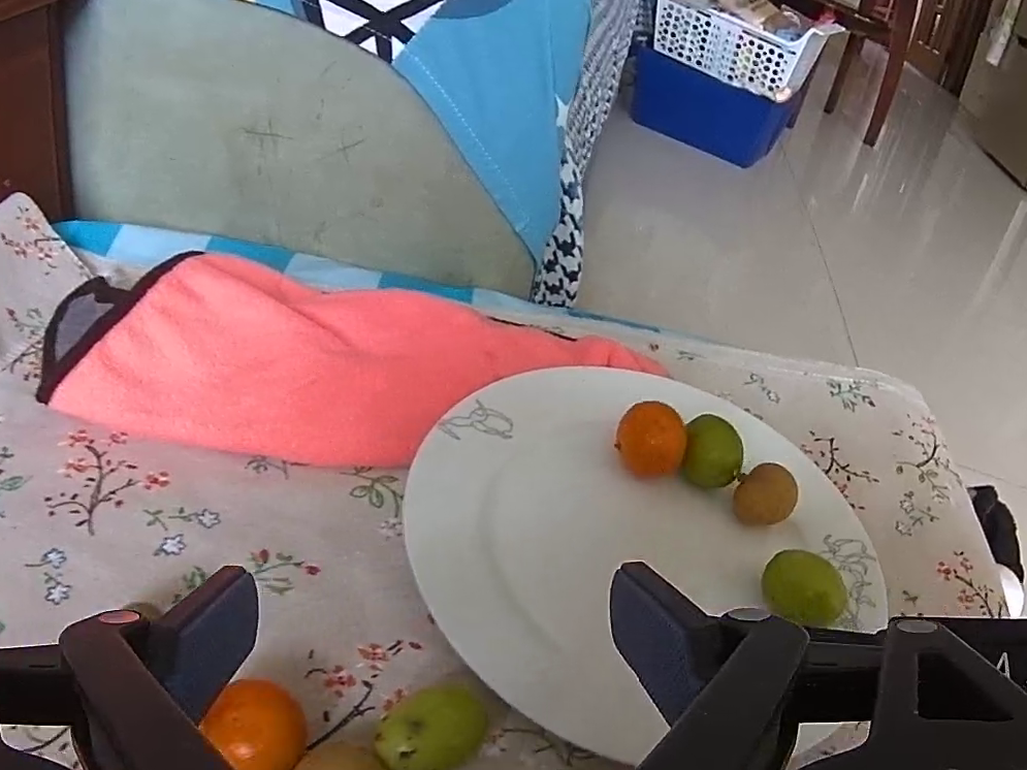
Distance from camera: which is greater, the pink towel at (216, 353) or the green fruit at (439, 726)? pink towel
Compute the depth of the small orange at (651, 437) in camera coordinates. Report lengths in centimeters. 32.2
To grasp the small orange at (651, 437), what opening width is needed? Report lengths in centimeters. 3.1
